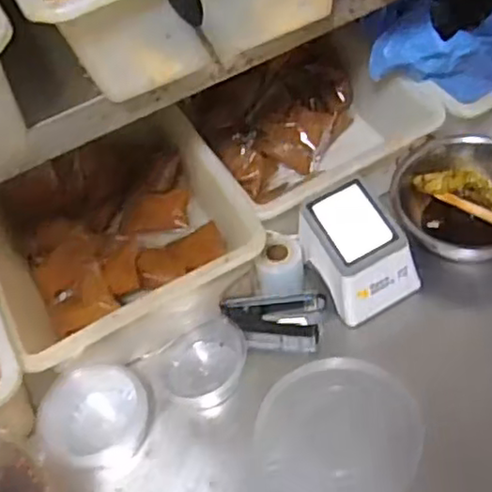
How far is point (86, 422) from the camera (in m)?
0.632
